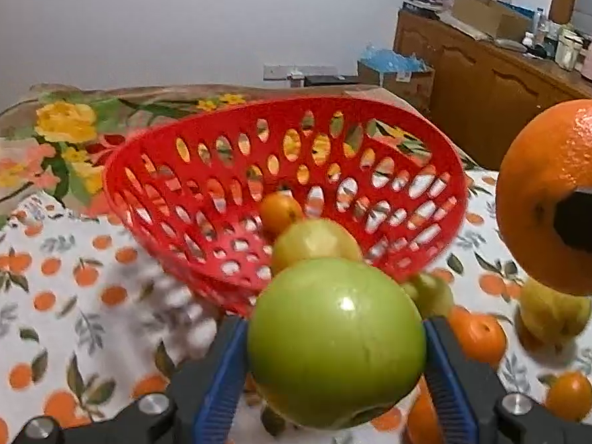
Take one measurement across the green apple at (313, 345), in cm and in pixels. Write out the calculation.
True span ≈ 4.7 cm
Endpoints: (248, 353), (424, 332)
Span in pixels = √((424 − 248)² + (353 − 332)²) = 177 px
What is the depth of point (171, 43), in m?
1.807
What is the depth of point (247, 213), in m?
0.360
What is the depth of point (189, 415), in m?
0.073
